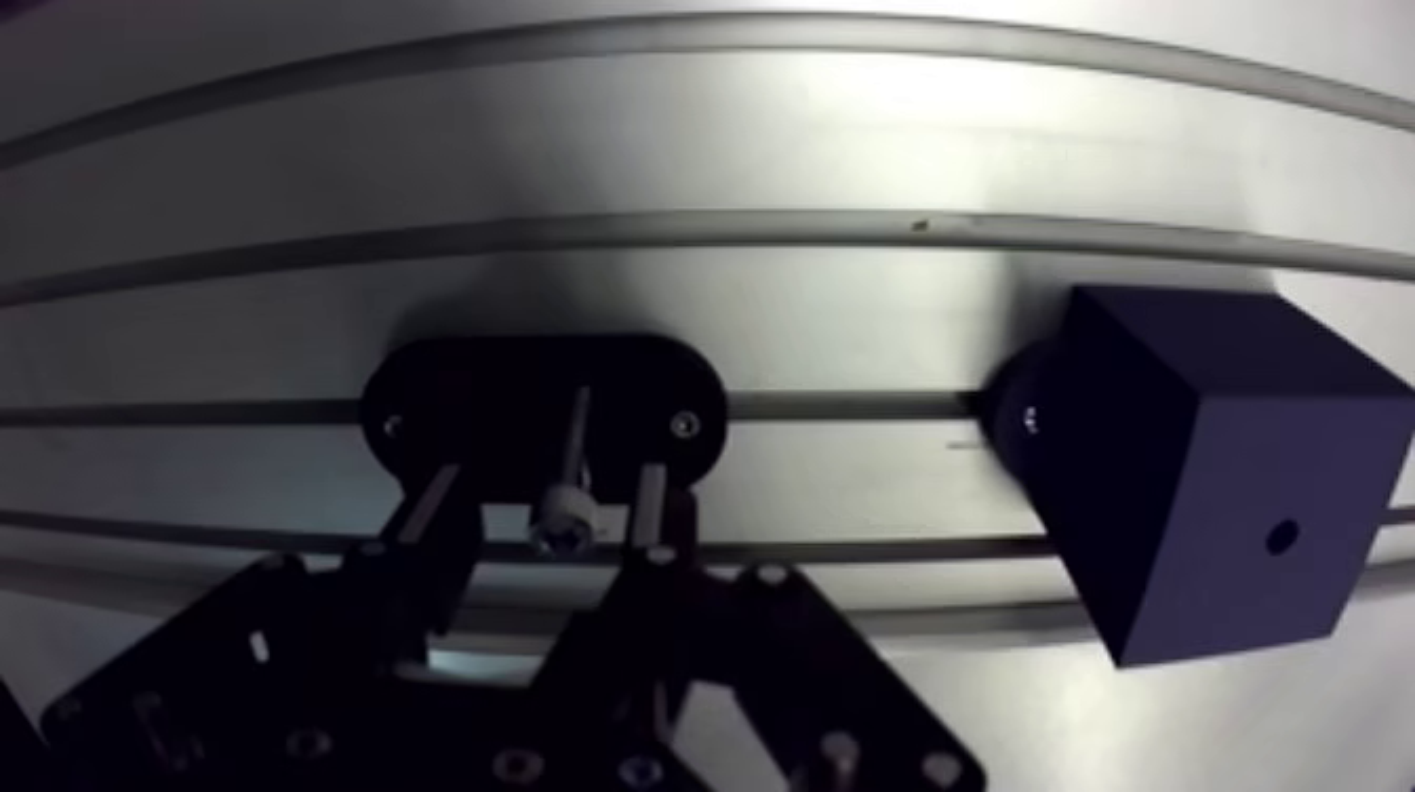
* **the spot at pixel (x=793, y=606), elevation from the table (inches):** 4.0
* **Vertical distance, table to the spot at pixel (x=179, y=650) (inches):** 5.0
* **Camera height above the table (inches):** 7.8
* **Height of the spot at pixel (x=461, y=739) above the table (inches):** 5.4
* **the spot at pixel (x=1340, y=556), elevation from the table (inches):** 2.7
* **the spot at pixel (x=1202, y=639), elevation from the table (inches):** 2.6
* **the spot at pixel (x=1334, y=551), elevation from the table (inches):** 2.7
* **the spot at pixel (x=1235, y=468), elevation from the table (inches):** 2.7
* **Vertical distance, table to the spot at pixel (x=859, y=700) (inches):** 4.9
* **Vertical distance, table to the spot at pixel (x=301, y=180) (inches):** 0.0
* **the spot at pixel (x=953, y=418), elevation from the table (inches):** 0.0
